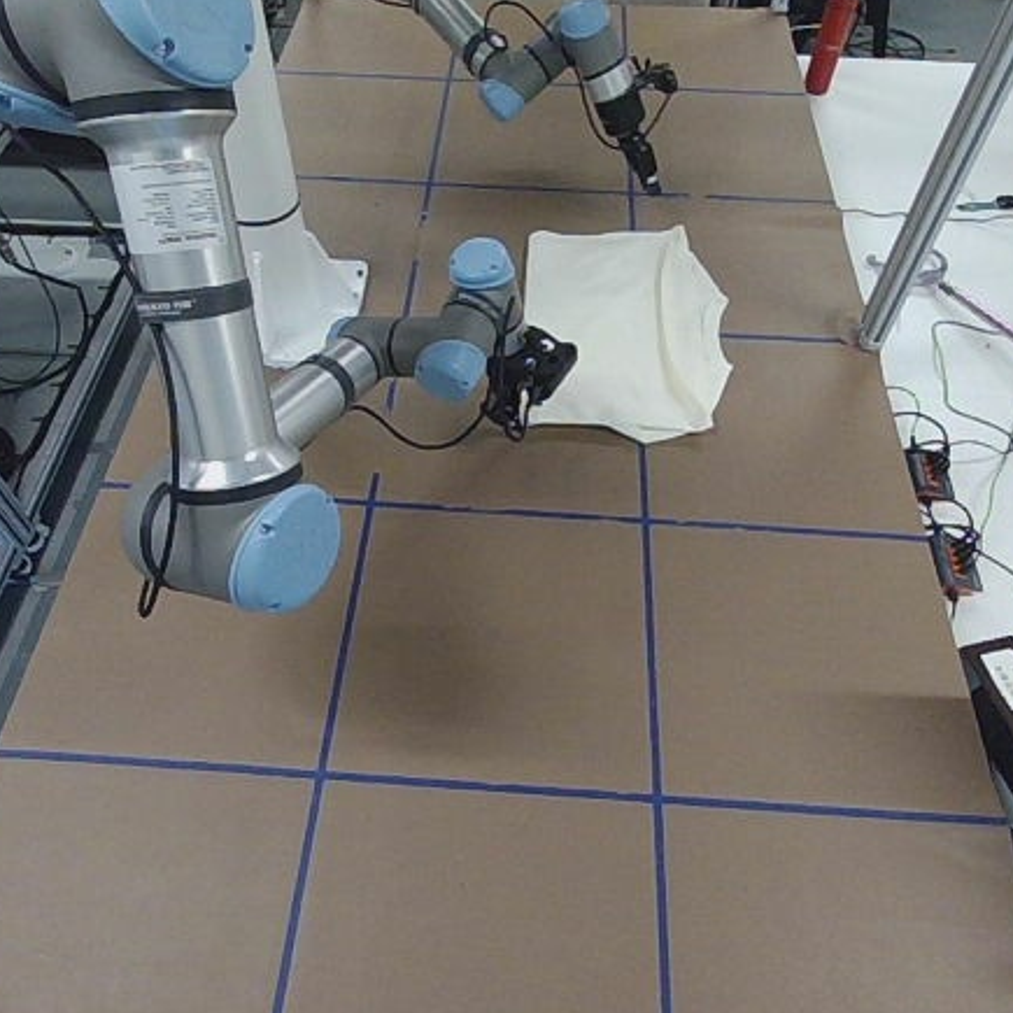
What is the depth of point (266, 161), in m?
1.202
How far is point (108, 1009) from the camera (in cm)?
88.6
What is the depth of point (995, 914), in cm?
93.6
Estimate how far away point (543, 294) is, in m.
1.506
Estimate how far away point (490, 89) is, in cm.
146.6
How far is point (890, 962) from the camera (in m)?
0.910
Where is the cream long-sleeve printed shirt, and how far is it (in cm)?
(643, 315), 147.4 cm
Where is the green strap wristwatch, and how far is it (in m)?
(1000, 201), 1.870 m
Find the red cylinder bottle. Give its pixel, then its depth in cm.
(837, 26), 198.9 cm
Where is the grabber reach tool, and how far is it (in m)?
(937, 266), 1.729 m
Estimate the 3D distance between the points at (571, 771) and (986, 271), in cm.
140.9
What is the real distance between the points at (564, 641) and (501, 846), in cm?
27.5
